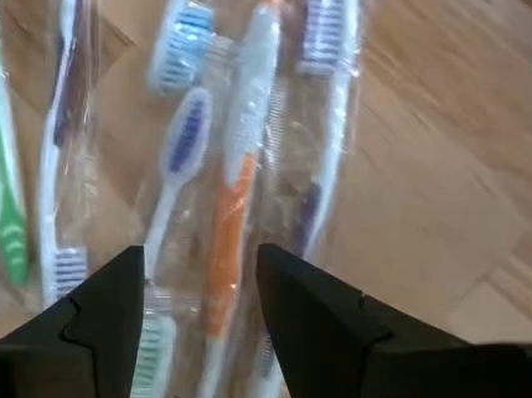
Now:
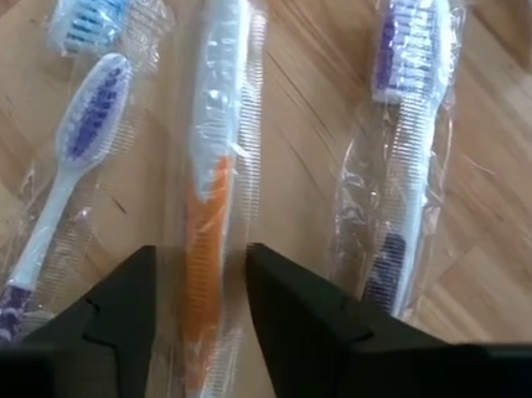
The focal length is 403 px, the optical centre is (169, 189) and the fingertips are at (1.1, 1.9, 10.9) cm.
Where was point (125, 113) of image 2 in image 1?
[210, 134]
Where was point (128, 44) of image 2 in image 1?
[206, 79]
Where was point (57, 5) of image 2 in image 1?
[153, 56]
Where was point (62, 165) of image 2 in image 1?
[166, 180]
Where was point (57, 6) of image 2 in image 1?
[153, 57]
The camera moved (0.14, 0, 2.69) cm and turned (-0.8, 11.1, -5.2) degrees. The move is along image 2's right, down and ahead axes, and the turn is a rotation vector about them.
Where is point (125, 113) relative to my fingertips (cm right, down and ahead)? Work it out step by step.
Same point in image 1: (210, 134)
Lens distortion: small
Corrected for the turn = (210, 134) rotated by (0.8, -11.1, 5.2) degrees = (137, 129)
Disparity in y = 129 - 113 = 16 px
Pixels from centre = 129 - 189 = -60 px
Depth = (focal length × move down - pixels from centre × move ahead) / disparity = (403 × 0 - (-60) × 2.69) / 16 = (0 - (-161.4)) / 16 = 161.4 / 16 = 10.1 cm
Right of the camera = (x - centre x) × depth / focal length = (125 - 169) × 10.1 / 403 = -1.1 cm
Down from the camera = (y - centre y) × depth / focal length = (113 - 189) × 10.1 / 403 = -1.9 cm
Offset = (right, down, depth) - fingertips = (-1.1, -1.9, 10.1) - (1.1, 1.9, 10.9) = (-2.2, -3.8, -0.8) cm
Between the fingers? no
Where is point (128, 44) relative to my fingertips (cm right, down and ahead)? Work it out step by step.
Same point in image 1: (206, 79)
Lens distortion: small
Corrected for the turn = (206, 79) rotated by (0.8, -11.1, 5.2) degrees = (138, 73)
Disparity in y = 73 - 44 = 29 px
Pixels from centre = 73 - 189 = -116 px
Depth = (focal length × move down - pixels from centre × move ahead) / disparity = (403 × 0 - (-116) × 2.69) / 29 = (0 - (-312.04)) / 29 = 312.04 / 29 = 10.8 cm
Right of the camera = (x - centre x) × depth / focal length = (128 - 169) × 10.8 / 403 = -1.1 cm
Down from the camera = (y - centre y) × depth / focal length = (44 - 189) × 10.8 / 403 = -3.9 cm
Offset = (right, down, depth) - fingertips = (-1.1, -3.9, 10.8) - (1.1, 1.9, 10.9) = (-2.2, -5.8, -0.1) cm
Between the fingers? no
